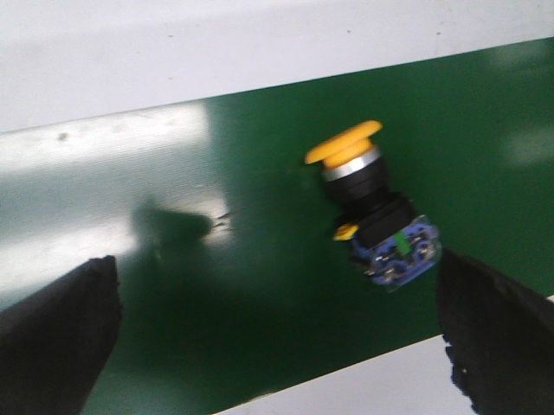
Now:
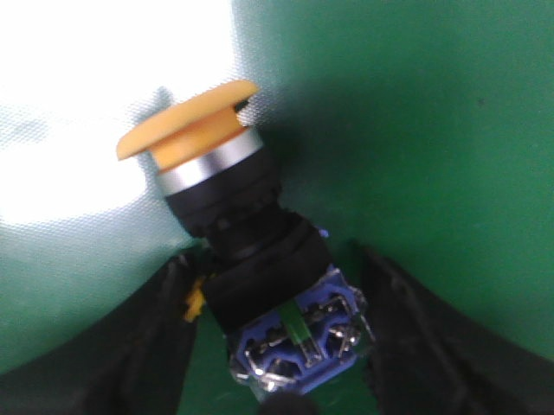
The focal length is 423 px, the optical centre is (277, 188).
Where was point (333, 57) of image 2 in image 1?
[332, 114]
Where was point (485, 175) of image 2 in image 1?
[421, 178]
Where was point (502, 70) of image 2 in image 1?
[424, 119]
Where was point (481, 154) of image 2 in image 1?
[418, 165]
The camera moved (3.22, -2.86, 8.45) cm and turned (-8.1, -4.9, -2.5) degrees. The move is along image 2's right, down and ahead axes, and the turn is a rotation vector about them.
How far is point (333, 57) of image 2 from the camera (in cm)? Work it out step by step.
In image 1: (332, 114)
Lens distortion: small
Corrected for the turn = (332, 114) rotated by (8.1, 4.9, 2.5) degrees = (377, 52)
Parallax in x = 377 − 333 = 44 px
Pixels from centre = 377 − 277 = 100 px
Depth = (focal length × move right − pixels from centre × move ahead) / parallax = (423 × 3.22 − 100 × 8.45) / 44 = (1362.06 − 845) / 44 = 517.06 / 44 = 11.8 cm
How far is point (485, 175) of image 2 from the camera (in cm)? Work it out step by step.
In image 1: (421, 178)
Lens distortion: small
Corrected for the turn = (421, 178) rotated by (8.1, 4.9, 2.5) degrees = (467, 124)
Parallax in y = 124 − 175 = -51 px
Pixels from centre = 124 − 188 = -64 px
Depth = (focal length × move down − pixels from centre × move ahead) / parallax = (423 × (-2.86) − (-64) × 8.45) / (-51) = (-1209.78 − (-540.8)) / (-51) = -668.98 / (-51) = 13.1 cm
